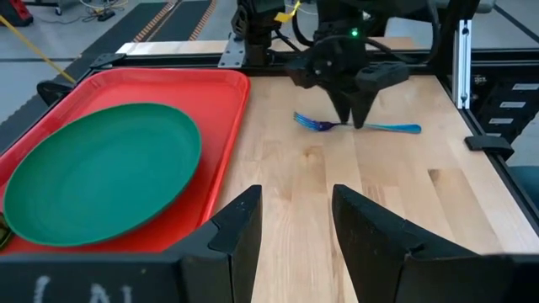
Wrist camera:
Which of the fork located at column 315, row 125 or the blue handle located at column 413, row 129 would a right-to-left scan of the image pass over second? the fork
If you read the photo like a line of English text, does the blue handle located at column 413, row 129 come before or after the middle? after
